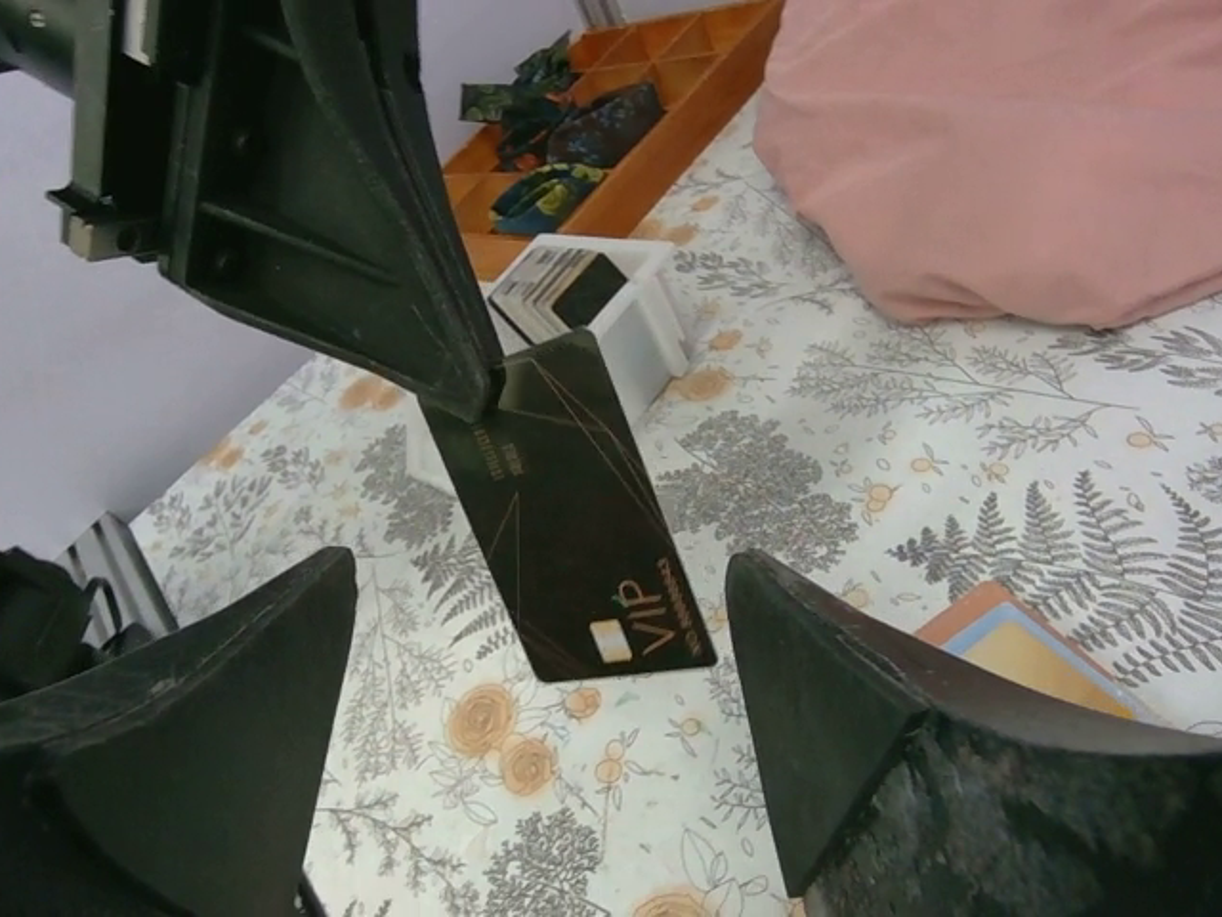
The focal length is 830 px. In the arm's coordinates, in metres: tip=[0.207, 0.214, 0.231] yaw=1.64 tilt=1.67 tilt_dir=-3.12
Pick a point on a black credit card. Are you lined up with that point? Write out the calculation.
Black credit card: at (569, 505)
Spot straight below the gripper: below the image
Offset right in the image: about -0.006 m
Offset up in the image: about 0.041 m
Image right, in the arm's axes = (cos(yaw), sin(yaw)) = (cos(1.64), sin(1.64)) = (-0.069, 0.998)
Image up, in the arm's axes = (-sin(yaw), cos(yaw)) = (-0.998, -0.069)
Move = offset right * image right + offset up * image up = -0.006 * (-0.069, 0.998) + 0.041 * (-0.998, -0.069) = (-0.041, -0.009) m
Target = tip + move = (0.207, 0.214) + (-0.041, -0.009) = (0.166, 0.205) m
Length of the move = sqrt((-0.041)^2 + (-0.009)^2) = 0.042 m
Lined up (within 0.02 m)? 0.042 >= 0.02, so no
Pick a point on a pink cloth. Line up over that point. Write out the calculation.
Pink cloth: at (1064, 155)
Spot straight below the gripper: below the image
Offset right in the image: about 0.206 m
Offset up in the image: about 0.311 m
Image right, in the arm's axes = (cos(yaw), sin(yaw)) = (cos(1.64), sin(1.64)) = (-0.069, 0.998)
Image up, in the arm's axes = (-sin(yaw), cos(yaw)) = (-0.998, -0.069)
Move = offset right * image right + offset up * image up = 0.206 * (-0.069, 0.998) + 0.311 * (-0.998, -0.069) = (-0.325, 0.184) m
Target = tip + move = (0.207, 0.214) + (-0.325, 0.184) = (-0.118, 0.398) m
Length of the move = sqrt((-0.325)^2 + 0.184^2) = 0.373 m
Lined up to begin with (within 0.02 m)? 0.373 >= 0.02, so no
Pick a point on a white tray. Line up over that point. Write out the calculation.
White tray: at (663, 335)
Spot straight below the gripper: below the image
Offset right in the image: about -0.016 m
Offset up in the image: about 0.319 m
Image right, in the arm's axes = (cos(yaw), sin(yaw)) = (cos(1.64), sin(1.64)) = (-0.069, 0.998)
Image up, in the arm's axes = (-sin(yaw), cos(yaw)) = (-0.998, -0.069)
Move = offset right * image right + offset up * image up = -0.016 * (-0.069, 0.998) + 0.319 * (-0.998, -0.069) = (-0.317, -0.038) m
Target = tip + move = (0.207, 0.214) + (-0.317, -0.038) = (-0.110, 0.176) m
Length of the move = sqrt((-0.317)^2 + (-0.038)^2) = 0.319 m
Lined up to begin with (within 0.02 m)? 0.319 >= 0.02, so no
